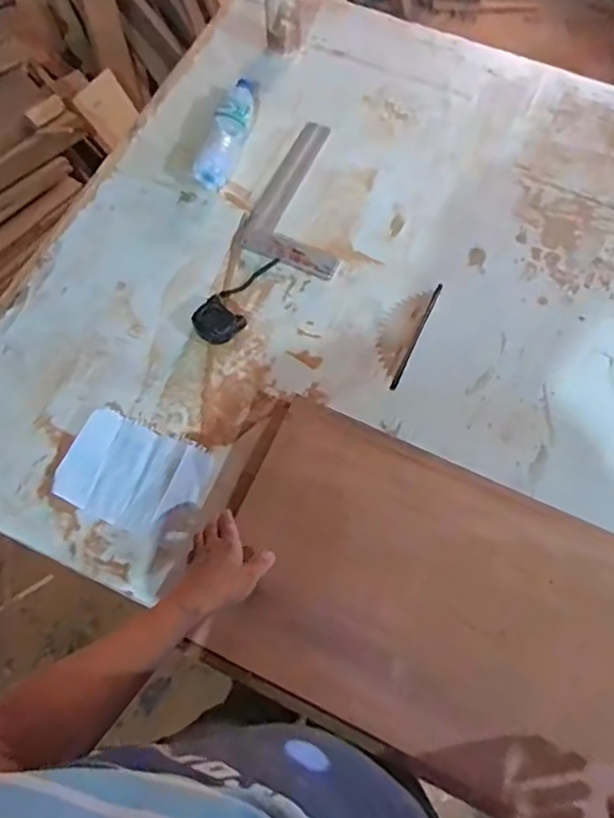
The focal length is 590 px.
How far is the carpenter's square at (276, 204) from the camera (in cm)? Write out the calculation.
Opposite edges: (312, 122), (313, 276)
Real size ≈ 27.3 cm
Apparent size = sqrt((313 - 312)^2 + (276 - 122)^2) = 154 px
Distance = focal length * real size / apparent size = 590 * 27.3 / 154 = 104.6 cm
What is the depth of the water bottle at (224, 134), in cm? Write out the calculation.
Opposite edges: (250, 81), (205, 189)
Real size ≈ 21.5 cm
Apparent size = sqrt((250 - 205)^2 + (189 - 81)^2) = 117 px
Distance = focal length * real size / apparent size = 590 * 21.5 / 117 = 108.4 cm
